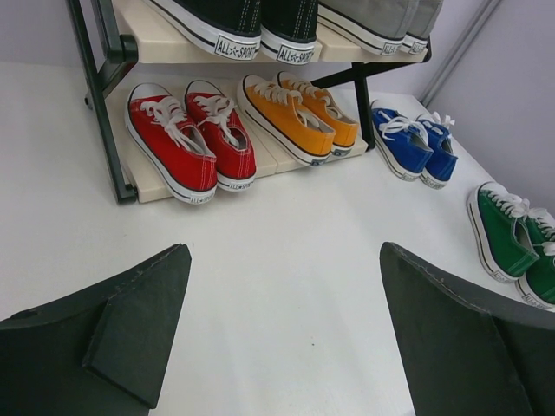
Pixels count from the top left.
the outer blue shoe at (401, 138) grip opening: 10.0cm
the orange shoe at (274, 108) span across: 8.3cm
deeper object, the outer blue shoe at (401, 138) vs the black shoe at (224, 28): the outer blue shoe
